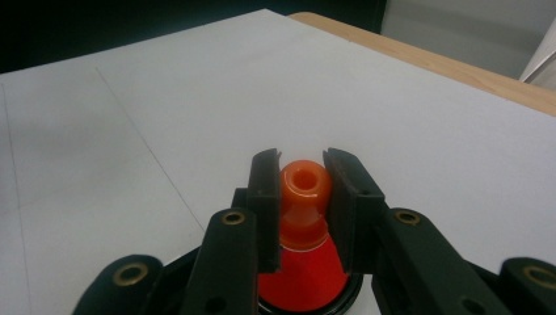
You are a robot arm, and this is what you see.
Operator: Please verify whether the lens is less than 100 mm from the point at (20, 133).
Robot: no
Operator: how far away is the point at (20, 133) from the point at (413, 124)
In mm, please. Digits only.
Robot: 354
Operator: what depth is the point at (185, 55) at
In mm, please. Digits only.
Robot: 366
